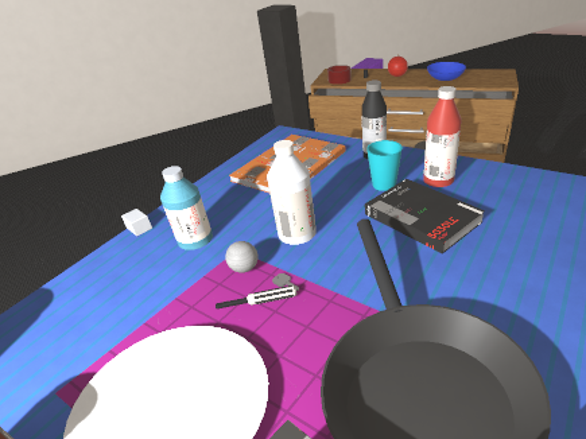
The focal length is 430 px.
the pan @ (x=431, y=395) distance to camera - 18.6 inches
the bottle @ (x=291, y=195) distance to camera - 27.4 inches
pixel (x=360, y=373) distance to camera - 20.1 inches
